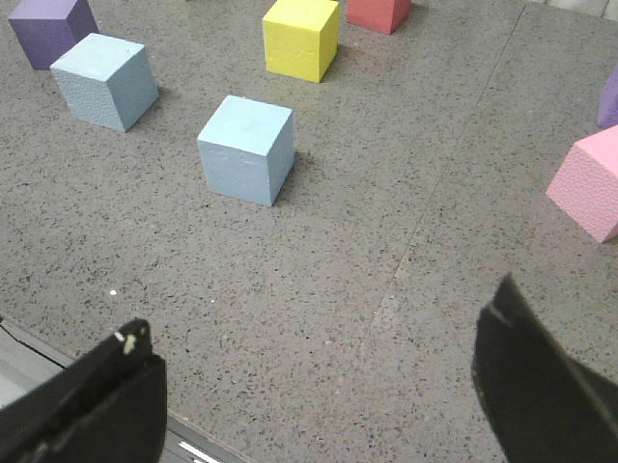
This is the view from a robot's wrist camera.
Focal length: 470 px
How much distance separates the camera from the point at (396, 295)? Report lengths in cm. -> 34.8 cm
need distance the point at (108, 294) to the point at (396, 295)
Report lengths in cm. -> 21.0 cm
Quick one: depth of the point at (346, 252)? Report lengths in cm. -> 37.2 cm
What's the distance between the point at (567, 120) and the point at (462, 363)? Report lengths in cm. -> 29.1 cm
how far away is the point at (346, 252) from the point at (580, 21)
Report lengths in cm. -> 45.8 cm
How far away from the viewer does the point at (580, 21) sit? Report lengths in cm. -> 58.5 cm
